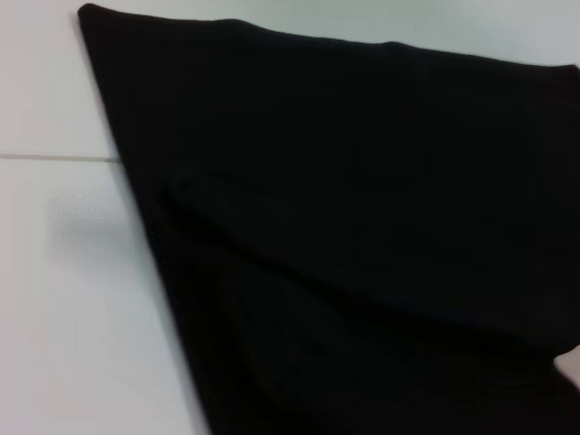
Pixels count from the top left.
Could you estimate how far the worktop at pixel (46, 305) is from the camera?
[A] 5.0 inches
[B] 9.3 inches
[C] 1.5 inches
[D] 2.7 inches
B
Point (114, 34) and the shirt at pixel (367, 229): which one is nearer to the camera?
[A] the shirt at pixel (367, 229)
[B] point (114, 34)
A
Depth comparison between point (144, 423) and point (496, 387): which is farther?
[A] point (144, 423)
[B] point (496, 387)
B
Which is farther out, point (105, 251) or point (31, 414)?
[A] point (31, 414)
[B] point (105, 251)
B
